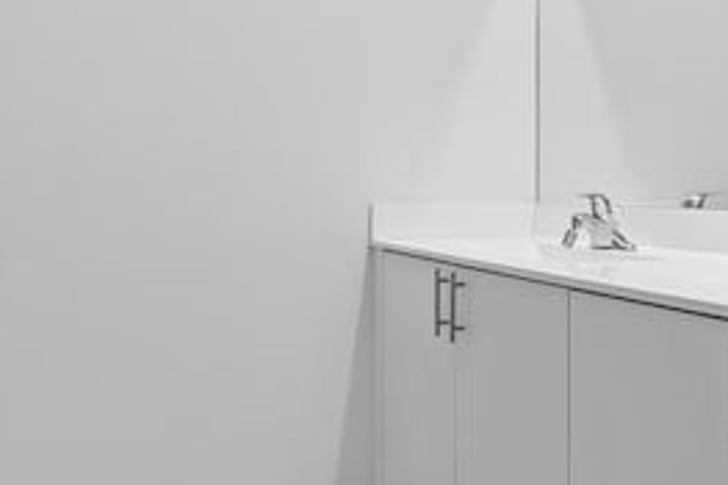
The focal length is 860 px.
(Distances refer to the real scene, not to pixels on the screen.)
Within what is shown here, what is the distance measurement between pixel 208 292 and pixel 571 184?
976 mm

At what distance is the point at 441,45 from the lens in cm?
226

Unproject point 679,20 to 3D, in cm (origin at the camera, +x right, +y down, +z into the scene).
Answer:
(72, -50, 193)

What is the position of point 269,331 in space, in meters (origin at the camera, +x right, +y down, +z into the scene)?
(-0.23, 0.21, 2.12)

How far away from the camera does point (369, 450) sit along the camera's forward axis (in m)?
2.23

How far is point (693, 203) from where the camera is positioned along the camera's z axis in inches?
74.4

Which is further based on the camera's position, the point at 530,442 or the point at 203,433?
the point at 203,433

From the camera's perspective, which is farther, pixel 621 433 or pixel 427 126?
pixel 427 126

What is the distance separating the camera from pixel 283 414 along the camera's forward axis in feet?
7.06

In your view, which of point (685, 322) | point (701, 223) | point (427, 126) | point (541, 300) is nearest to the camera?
point (685, 322)

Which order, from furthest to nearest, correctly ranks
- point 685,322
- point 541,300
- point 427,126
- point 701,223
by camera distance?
point 427,126, point 701,223, point 541,300, point 685,322

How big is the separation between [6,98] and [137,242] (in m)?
0.42

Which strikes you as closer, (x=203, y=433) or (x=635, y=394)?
(x=635, y=394)

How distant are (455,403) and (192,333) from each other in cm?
68

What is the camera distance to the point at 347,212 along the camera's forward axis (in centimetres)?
217

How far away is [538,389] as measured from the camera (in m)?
1.41

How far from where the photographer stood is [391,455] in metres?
2.08

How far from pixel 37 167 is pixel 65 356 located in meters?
0.42

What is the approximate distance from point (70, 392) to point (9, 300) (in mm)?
246

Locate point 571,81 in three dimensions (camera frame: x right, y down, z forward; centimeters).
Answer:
(55, -43, 226)

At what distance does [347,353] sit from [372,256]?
0.82 ft

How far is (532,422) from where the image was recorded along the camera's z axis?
1433 mm

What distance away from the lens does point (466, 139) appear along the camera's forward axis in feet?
7.55
